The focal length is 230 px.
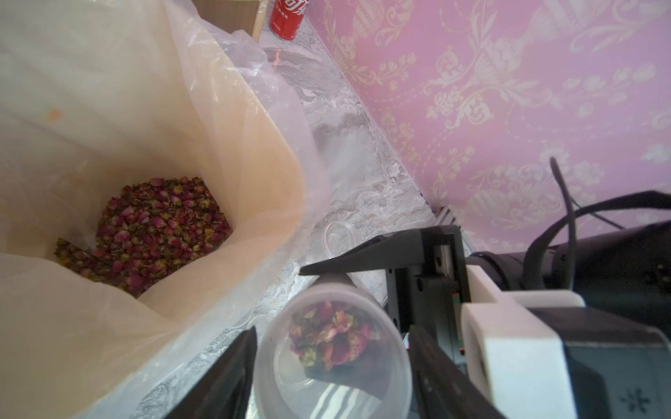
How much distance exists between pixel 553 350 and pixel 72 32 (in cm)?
29.8

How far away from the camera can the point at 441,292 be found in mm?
139

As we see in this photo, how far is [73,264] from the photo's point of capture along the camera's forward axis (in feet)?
0.915

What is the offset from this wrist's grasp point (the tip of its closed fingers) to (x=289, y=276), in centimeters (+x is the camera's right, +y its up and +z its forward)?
(-7.9, -7.0, 33.5)

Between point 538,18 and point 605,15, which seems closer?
point 605,15

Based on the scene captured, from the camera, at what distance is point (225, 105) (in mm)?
193

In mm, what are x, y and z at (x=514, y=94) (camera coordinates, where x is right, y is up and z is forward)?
(379, 218, 491)

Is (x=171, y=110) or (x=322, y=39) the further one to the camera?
(x=322, y=39)

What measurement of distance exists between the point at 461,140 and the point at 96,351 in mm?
698

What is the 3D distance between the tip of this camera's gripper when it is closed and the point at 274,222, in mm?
101

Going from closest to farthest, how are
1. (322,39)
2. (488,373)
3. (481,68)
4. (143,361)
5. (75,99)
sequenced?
(488,373) < (143,361) < (75,99) < (481,68) < (322,39)

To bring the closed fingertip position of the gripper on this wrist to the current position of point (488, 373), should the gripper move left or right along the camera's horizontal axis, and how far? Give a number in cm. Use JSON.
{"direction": "right", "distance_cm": 4.6}

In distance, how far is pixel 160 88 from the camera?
231 millimetres

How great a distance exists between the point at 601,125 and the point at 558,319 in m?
0.581

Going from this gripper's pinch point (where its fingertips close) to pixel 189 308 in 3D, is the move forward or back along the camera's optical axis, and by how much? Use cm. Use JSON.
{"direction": "forward", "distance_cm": 3.5}

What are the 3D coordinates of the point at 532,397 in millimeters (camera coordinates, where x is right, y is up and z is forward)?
(55, -50, 65)

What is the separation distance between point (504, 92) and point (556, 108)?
0.317ft

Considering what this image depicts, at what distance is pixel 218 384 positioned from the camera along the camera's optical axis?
0.065m

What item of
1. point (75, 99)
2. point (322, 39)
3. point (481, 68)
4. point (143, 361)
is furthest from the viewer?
point (322, 39)

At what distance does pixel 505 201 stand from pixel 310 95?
55.7 centimetres

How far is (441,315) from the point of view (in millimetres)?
137

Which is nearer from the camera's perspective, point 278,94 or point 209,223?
point 278,94

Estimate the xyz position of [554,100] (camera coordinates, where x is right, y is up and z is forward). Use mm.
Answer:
(432, 192, 457)

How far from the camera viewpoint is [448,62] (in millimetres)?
538

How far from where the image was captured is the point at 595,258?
0.424 feet

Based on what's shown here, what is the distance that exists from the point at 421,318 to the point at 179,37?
25.3 cm

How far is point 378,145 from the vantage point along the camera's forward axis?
25.43 inches
